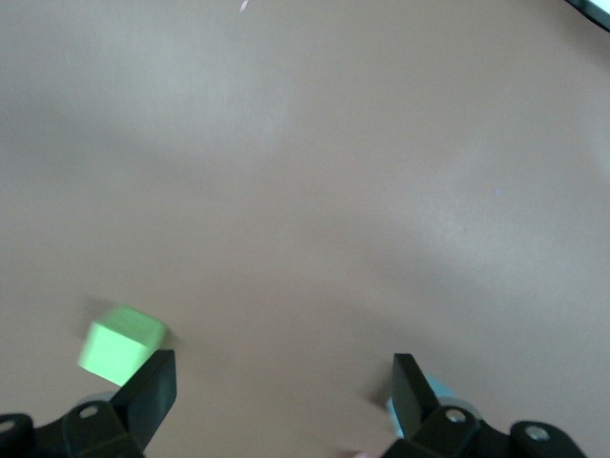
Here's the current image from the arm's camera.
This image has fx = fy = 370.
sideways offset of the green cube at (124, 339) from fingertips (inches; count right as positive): -7.8
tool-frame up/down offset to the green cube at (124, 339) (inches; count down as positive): 3.2
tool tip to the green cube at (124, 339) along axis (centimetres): 24.7
